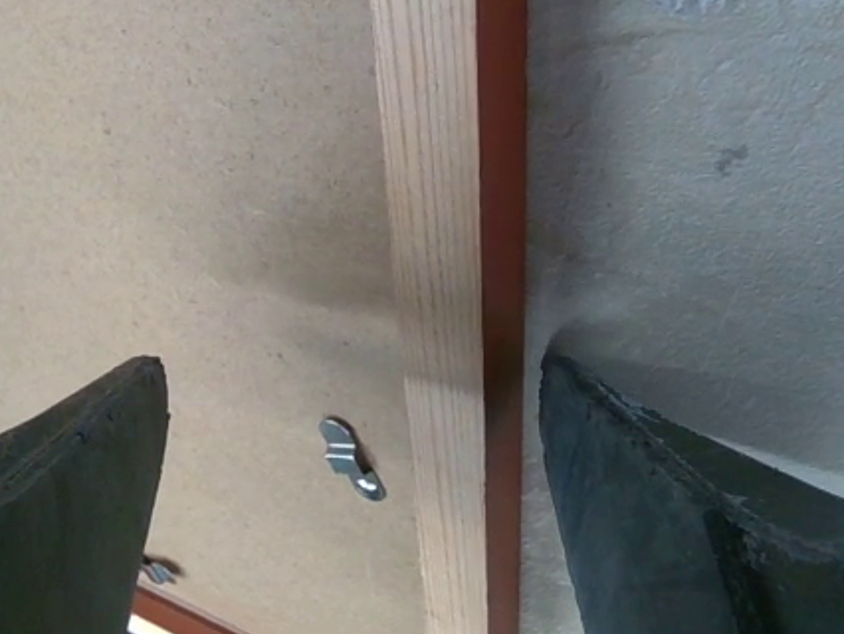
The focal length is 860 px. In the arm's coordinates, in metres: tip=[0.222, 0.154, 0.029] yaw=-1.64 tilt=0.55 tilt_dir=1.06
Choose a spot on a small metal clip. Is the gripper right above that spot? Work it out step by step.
Small metal clip: at (343, 454)
Spot straight below the gripper: (392, 329)
Gap right in the image ~ -0.010 m
Gap up in the image ~ -0.038 m
Image right, in the arm's axes = (cos(yaw), sin(yaw)) = (cos(-1.64), sin(-1.64)) = (-0.069, -0.998)
Image up, in the arm's axes = (-sin(yaw), cos(yaw)) = (0.998, -0.069)
Move = gap right * image right + gap up * image up = -0.010 * (-0.069, -0.998) + (-0.038) * (0.998, -0.069) = (-0.037, 0.013) m
Goal = tip + move = (0.222, 0.154) + (-0.037, 0.013) = (0.185, 0.167) m
Distance to move = sqrt((-0.037)**2 + 0.013**2) = 0.039 m
Lined up (within 0.02 m)? 0.039 >= 0.02, so no
